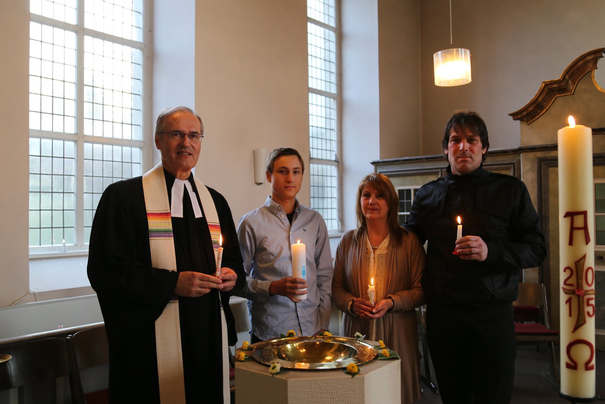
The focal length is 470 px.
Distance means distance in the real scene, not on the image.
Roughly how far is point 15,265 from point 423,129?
6523 millimetres

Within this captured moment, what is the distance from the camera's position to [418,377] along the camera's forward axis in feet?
7.26

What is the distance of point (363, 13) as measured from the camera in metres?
7.54

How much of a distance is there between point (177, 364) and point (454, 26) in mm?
7437

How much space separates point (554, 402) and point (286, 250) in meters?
2.86

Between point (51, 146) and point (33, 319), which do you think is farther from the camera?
point (51, 146)

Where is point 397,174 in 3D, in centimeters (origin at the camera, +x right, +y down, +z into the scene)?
(137, -40, 686)

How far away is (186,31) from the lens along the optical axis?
4.80 meters

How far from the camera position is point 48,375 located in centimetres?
240

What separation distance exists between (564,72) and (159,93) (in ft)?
14.7

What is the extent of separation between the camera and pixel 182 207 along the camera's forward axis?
199 cm

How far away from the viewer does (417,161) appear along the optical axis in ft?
21.7

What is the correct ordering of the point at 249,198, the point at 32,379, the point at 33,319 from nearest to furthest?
the point at 32,379 < the point at 33,319 < the point at 249,198

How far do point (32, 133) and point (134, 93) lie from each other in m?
1.14

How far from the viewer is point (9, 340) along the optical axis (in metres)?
2.36

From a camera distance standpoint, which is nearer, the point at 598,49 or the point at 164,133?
the point at 164,133

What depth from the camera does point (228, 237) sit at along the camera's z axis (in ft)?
7.06

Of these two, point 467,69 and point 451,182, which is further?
point 467,69

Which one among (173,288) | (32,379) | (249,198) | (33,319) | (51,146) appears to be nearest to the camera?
(173,288)

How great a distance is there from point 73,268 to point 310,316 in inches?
109

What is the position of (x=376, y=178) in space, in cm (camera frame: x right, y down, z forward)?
(36, -11, 228)

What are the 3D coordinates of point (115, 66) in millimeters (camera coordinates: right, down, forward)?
(-1928, -1388, 4822)

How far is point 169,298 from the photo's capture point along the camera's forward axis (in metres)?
1.77
